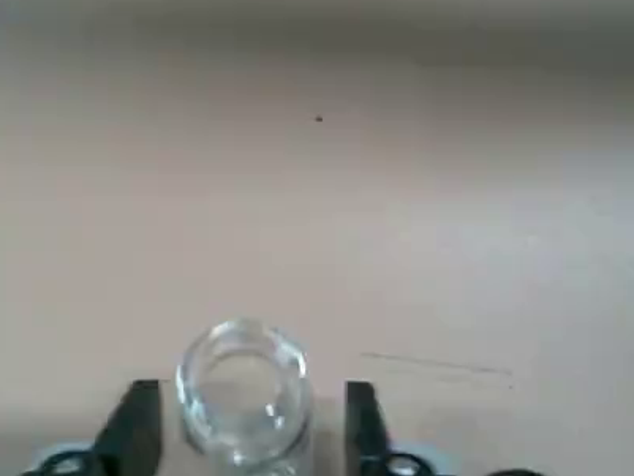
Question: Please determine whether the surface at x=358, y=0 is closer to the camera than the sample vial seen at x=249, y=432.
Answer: no

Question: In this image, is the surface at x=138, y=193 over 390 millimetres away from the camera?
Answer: no

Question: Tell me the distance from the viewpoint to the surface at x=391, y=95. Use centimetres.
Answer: 28.3 centimetres

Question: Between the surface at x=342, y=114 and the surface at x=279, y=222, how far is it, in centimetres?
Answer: 6.8 centimetres

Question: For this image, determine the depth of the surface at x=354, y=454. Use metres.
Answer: 0.118 metres

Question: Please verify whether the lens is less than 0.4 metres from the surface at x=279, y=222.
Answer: yes

